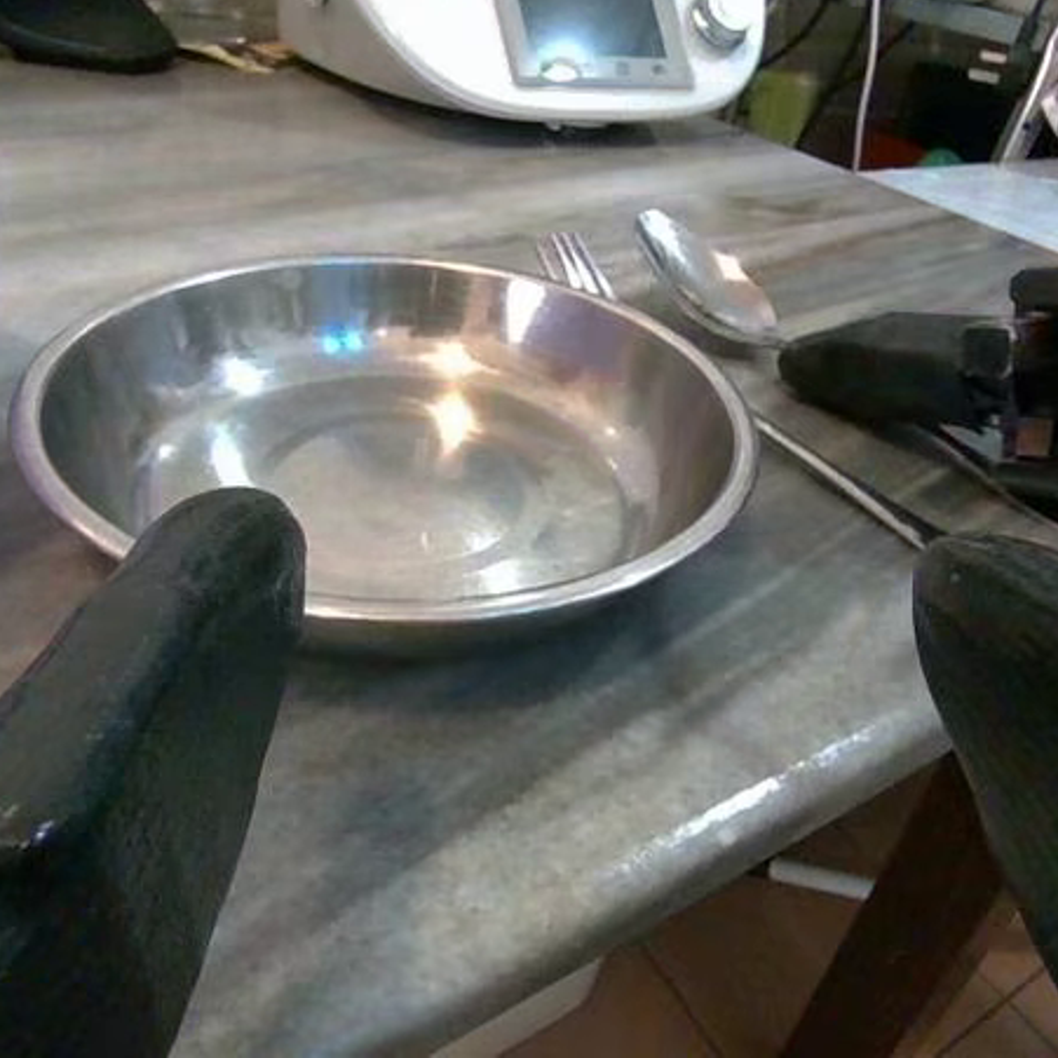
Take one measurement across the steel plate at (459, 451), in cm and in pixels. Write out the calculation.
Real size ≈ 15.6 cm
Edges: (15, 451), (758, 451)
Size in pixels = 758 - 15 = 743 px
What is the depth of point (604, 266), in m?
0.39
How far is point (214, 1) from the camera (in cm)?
62.6
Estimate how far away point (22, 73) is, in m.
0.52
